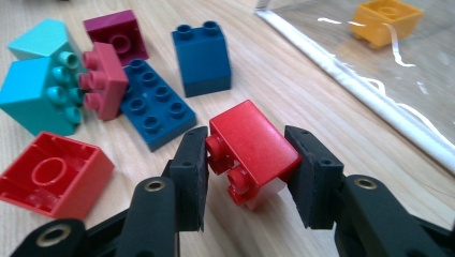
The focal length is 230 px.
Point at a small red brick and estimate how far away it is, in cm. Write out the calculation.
Position in the image: (252, 145)
Edge pixels: (222, 114), (276, 192)
Size in the image = sqrt((276 - 222)^2 + (192 - 114)^2) = 95 px
Physical size ≈ 3.4 cm
Depth = focal length * physical size / size in the image = 230 * 3.4 / 95 = 8.2 cm
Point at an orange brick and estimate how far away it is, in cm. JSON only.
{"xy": [387, 18], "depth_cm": 16.7}
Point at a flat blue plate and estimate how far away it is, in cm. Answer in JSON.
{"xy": [152, 105], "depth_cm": 13.6}
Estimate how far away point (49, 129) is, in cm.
12.7
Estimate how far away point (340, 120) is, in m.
0.14
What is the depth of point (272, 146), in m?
0.08
